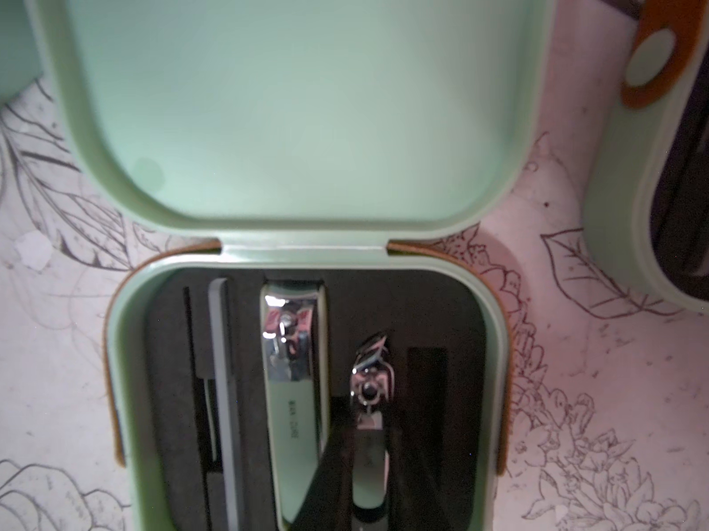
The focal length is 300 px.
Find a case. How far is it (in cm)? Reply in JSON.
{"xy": [319, 131], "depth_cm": 7.2}
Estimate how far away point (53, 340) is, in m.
0.10
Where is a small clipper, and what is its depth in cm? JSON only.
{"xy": [292, 303], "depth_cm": 8.3}
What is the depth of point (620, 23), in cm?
8.3
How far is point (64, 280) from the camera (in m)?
0.10
